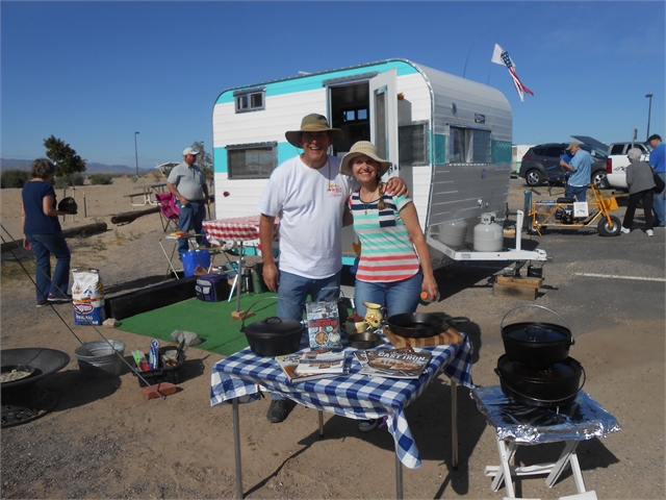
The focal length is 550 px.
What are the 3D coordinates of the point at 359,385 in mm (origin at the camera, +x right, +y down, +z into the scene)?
(106, 543, 2193)

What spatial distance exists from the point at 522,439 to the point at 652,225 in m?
10.9

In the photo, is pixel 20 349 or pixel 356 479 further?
pixel 20 349

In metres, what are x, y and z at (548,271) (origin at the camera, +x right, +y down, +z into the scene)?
(3.05, 0.30, 7.74)

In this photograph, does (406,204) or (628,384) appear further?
(628,384)

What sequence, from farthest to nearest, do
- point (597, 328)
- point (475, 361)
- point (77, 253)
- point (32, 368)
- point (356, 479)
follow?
point (77, 253)
point (597, 328)
point (475, 361)
point (32, 368)
point (356, 479)

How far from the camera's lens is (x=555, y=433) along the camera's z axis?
7.69ft

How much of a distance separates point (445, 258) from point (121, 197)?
21.7 m

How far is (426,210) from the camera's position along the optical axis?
6090 millimetres

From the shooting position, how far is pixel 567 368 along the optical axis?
8.04 feet

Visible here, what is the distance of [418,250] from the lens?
3.09m

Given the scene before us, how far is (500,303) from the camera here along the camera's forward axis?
6.21m

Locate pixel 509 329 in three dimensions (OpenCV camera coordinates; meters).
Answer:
(0.82, 0.37, 2.56)

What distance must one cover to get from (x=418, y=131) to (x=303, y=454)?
3.98 meters

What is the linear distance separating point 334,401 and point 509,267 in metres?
6.55

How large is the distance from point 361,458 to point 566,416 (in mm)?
1178

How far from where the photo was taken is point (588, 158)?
37.7ft

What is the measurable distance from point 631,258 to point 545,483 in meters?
6.88

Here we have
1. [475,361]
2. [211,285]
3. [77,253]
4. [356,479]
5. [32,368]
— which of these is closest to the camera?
[356,479]

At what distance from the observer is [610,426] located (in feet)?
7.78

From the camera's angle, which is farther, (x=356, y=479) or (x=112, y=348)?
(x=112, y=348)

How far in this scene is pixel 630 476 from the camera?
2.83 m

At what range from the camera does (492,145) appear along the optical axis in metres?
7.74
